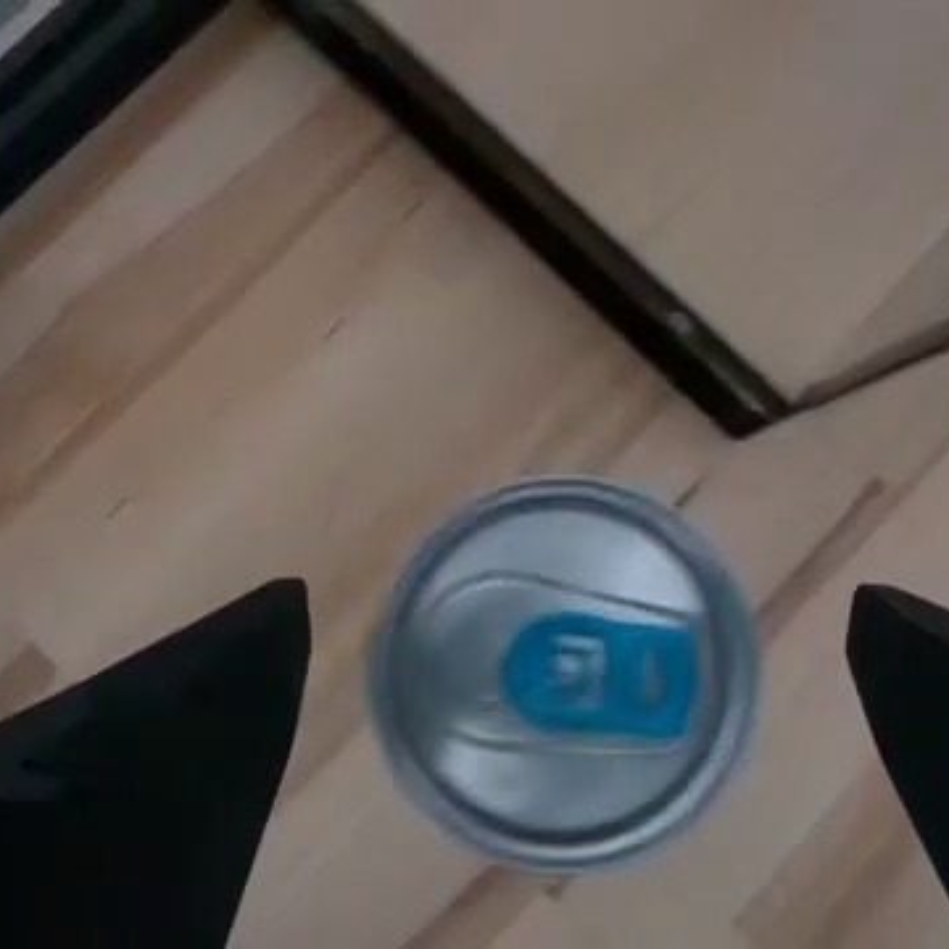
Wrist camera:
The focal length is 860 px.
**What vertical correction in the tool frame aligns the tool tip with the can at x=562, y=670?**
0.5 centimeters down.

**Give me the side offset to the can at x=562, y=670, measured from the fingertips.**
0.5 centimeters left.

